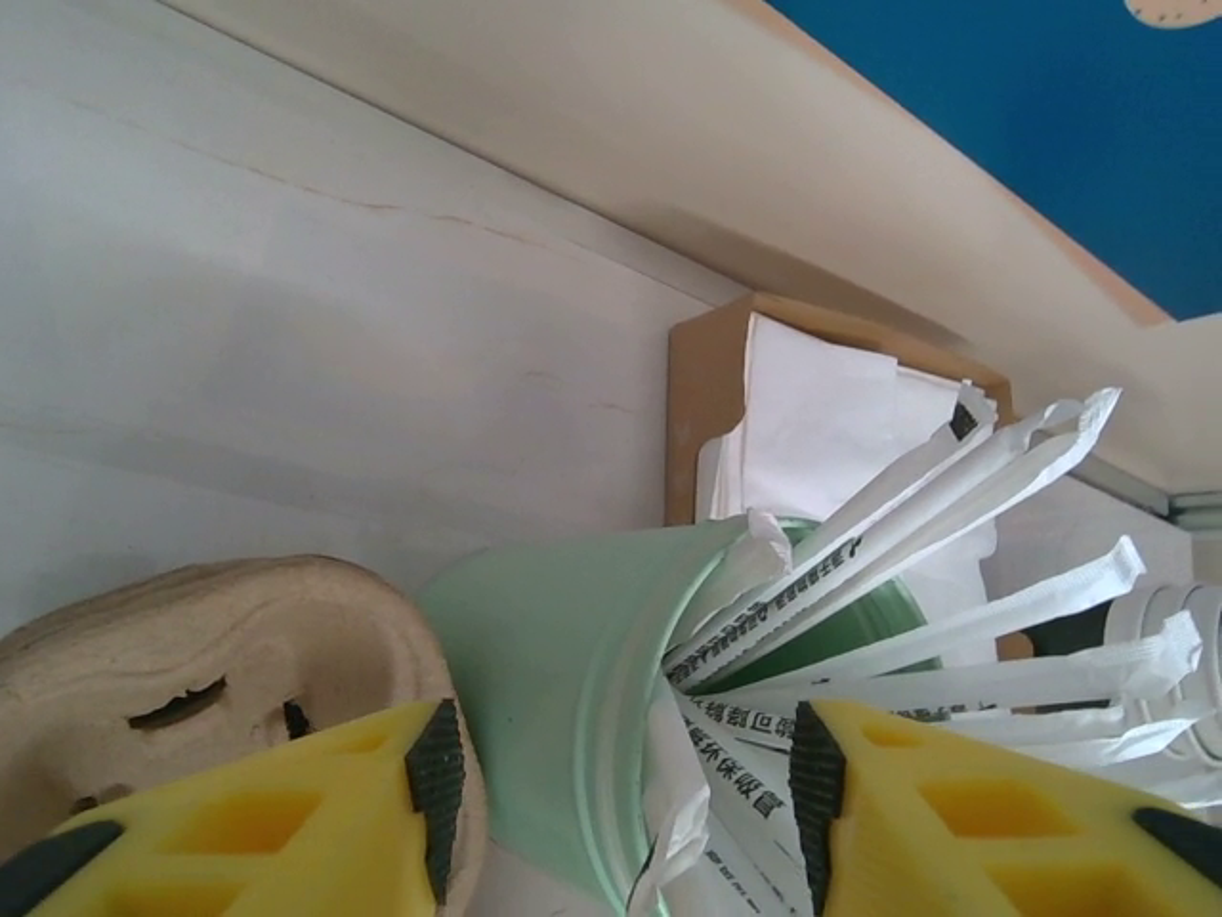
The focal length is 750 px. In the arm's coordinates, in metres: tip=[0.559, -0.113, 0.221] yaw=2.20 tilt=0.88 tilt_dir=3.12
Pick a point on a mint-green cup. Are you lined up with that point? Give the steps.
Mint-green cup: at (554, 631)
Going straight down, the gripper lands at: (356, 682)
Error right in the image ≈ 0.038 m
Error up in the image ≈ 0.012 m
Image right, in the arm's axes = (cos(yaw), sin(yaw)) = (cos(2.20), sin(2.20)) = (-0.589, 0.808)
Image up, in the arm's axes = (-sin(yaw), cos(yaw)) = (-0.808, -0.589)
Move = error right · image right + error up · image up = 0.038 · (-0.589, 0.808) + 0.012 · (-0.808, -0.589) = (-0.032, 0.024) m
New position = tip + move = (0.559, -0.113) + (-0.032, 0.024) = (0.527, -0.089) m
Length of the move = √((-0.032)² + 0.024²) = 0.040 m
Lined up (within 0.02 m)? 0.040 ≥ 0.02, so no
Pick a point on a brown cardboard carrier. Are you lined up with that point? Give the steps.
Brown cardboard carrier: at (239, 639)
Going straight down, the gripper lands at: (356, 682)
Error right in the image ≈ -0.030 m
Error up in the image ≈ 0.010 m
Image right, in the arm's axes = (cos(yaw), sin(yaw)) = (cos(2.20), sin(2.20)) = (-0.589, 0.808)
Image up, in the arm's axes = (-sin(yaw), cos(yaw)) = (-0.808, -0.589)
Move = error right · image right + error up · image up = -0.030 · (-0.589, 0.808) + 0.010 · (-0.808, -0.589) = (0.010, -0.030) m
New position = tip + move = (0.559, -0.113) + (0.010, -0.030) = (0.569, -0.143) m
Length of the move = √(0.010² + (-0.030)²) = 0.032 m
Lined up (within 0.02 m)? 0.032 ≥ 0.02, so no
